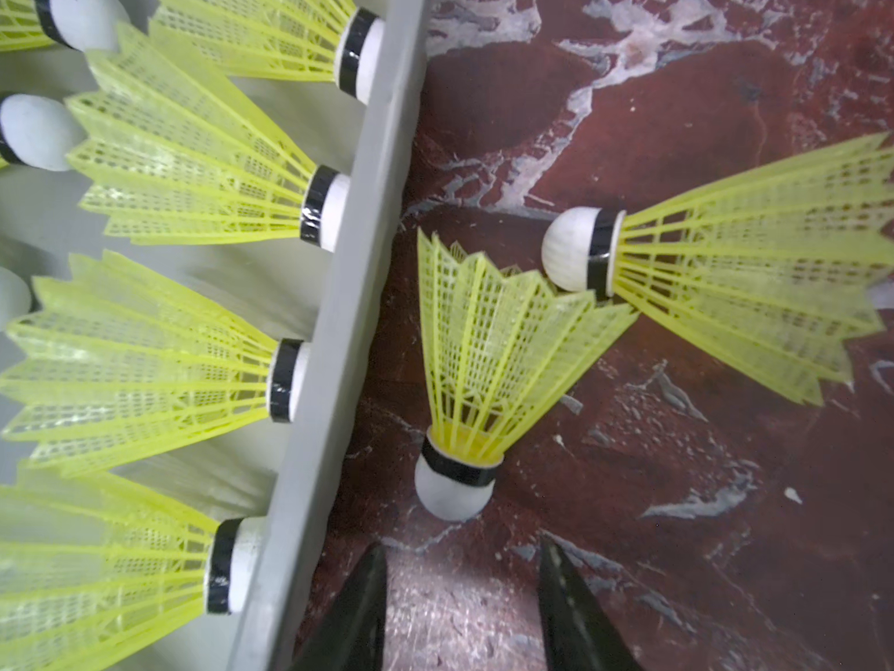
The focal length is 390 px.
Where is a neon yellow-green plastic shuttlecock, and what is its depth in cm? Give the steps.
Position in the image: (147, 372)
Opposite edges: (121, 256), (171, 449)
Size in the image = √((171 − 121)² + (449 − 256)²) = 199 px
Actual size ≈ 5.5 cm
Distance from the camera = focal length × actual size ÷ size in the image = 390 × 5.5 ÷ 199 = 10.8 cm
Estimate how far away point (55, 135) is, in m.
0.152
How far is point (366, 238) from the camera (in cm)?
8.6
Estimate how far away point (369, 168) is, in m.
0.088
